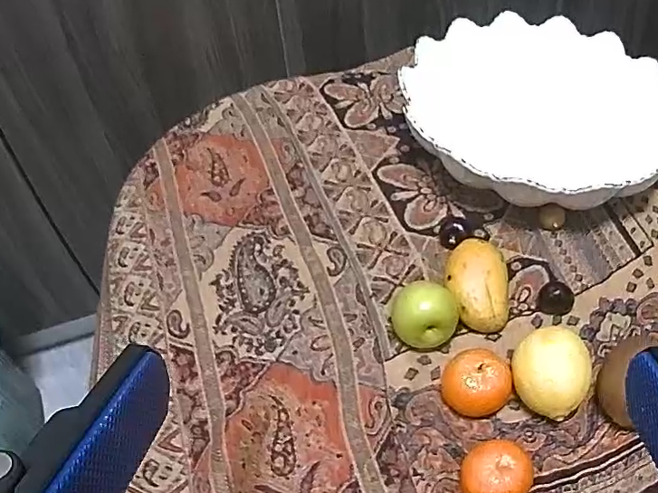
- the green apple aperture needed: 4.8 cm
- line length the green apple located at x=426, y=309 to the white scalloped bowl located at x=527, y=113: 28.3 cm
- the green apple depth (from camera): 37.8 cm
